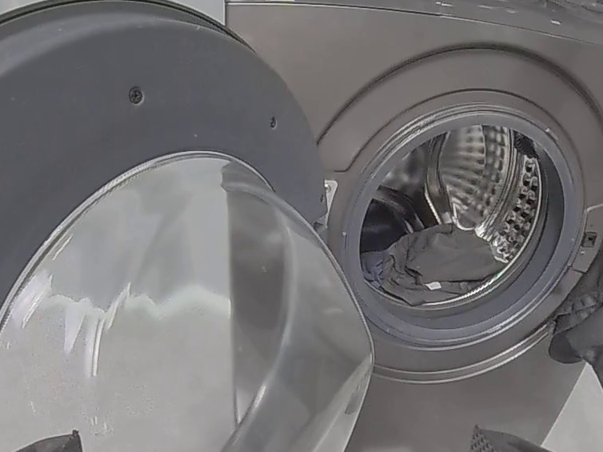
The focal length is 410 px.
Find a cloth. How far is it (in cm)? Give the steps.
Location: (436, 262)
Edge pixels: (419, 231), (441, 297)
Size in the image = √((441 - 419)² + (297 - 231)²) = 70 px
True size ≈ 11.0 cm
Depth = focal length · true size / size in the image = 410 · 11.0 / 70 = 64.4 cm
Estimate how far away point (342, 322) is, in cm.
30.1
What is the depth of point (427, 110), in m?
0.42
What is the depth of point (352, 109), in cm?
42.1
